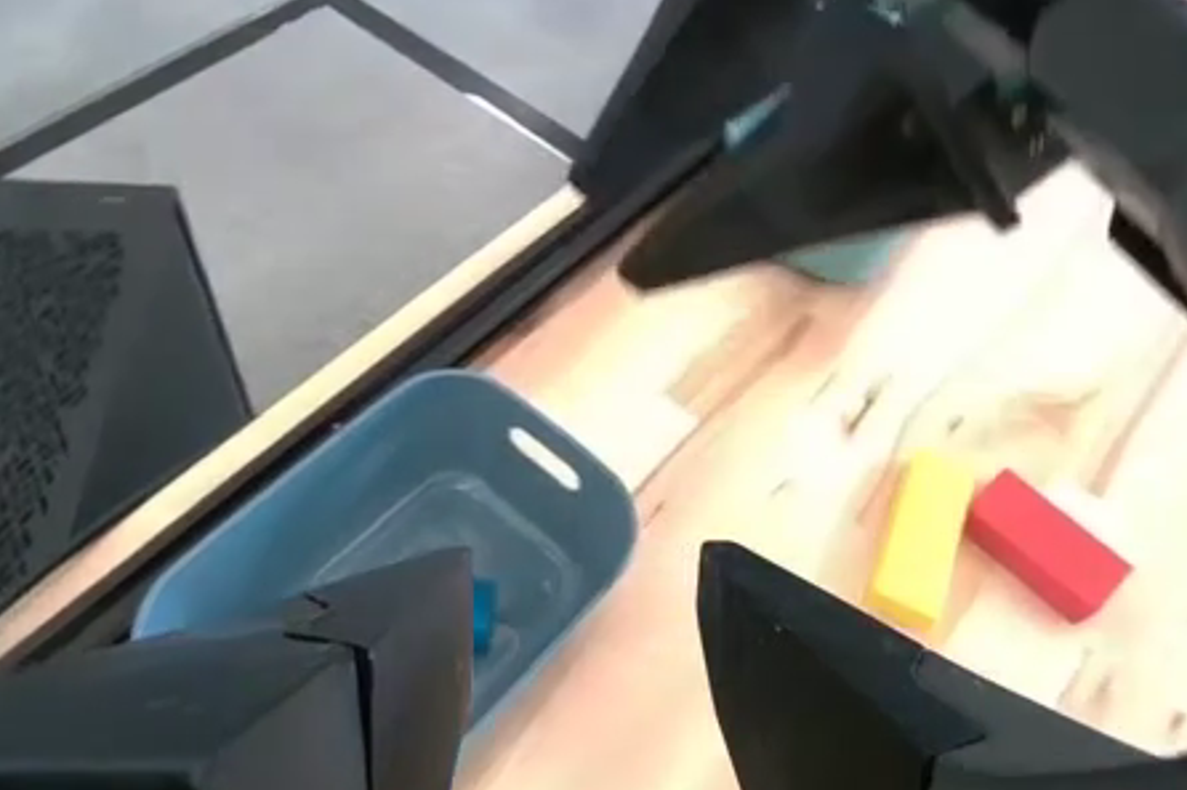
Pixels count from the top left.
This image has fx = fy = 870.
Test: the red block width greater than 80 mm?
no
